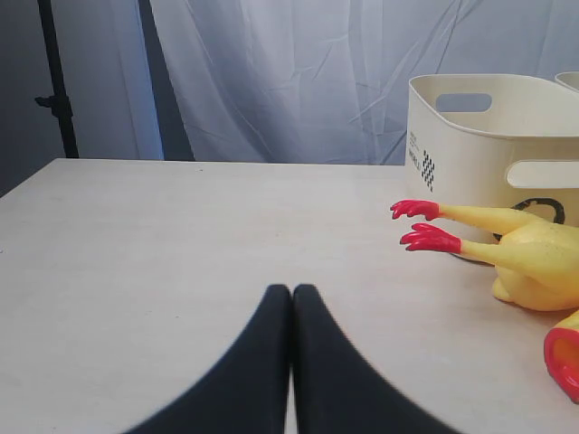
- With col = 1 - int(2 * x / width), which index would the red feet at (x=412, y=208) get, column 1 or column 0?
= column 0
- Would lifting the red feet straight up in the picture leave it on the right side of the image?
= yes
